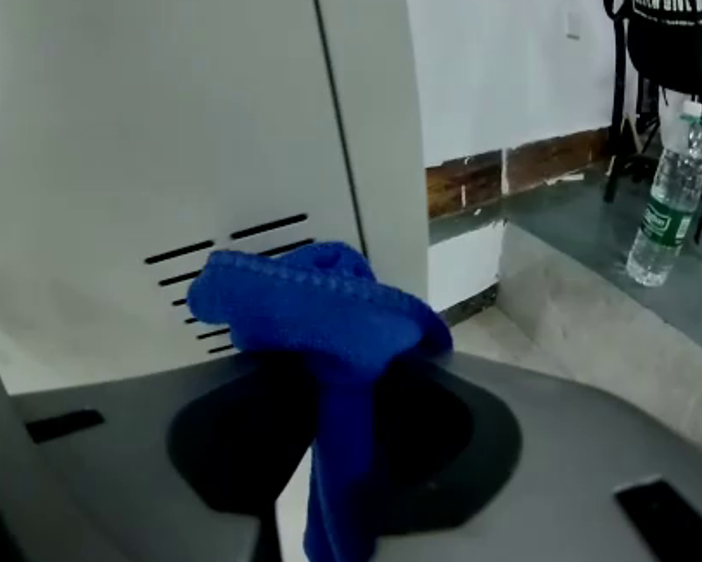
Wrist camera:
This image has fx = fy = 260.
(1) How far from the camera would you say the point at (313, 102) is in centimeters? A rough figure will do.
Solution: Roughly 7 centimetres.
(2) How far from the camera would you say the point at (196, 139) is in centimeters? A rough figure will do.
Solution: Roughly 7 centimetres.
(3) Say whether the point at (147, 182) is located less than 16 centimetres from the camera that shot this.
Solution: Yes.
(4) What is the distance between the camera and the point at (153, 341) in centimeters? A rough figure will do.
Solution: Roughly 11 centimetres.
(5) Distance of the point at (279, 28) from the lens in centimeters? A rough figure will do.
Solution: Roughly 5 centimetres.
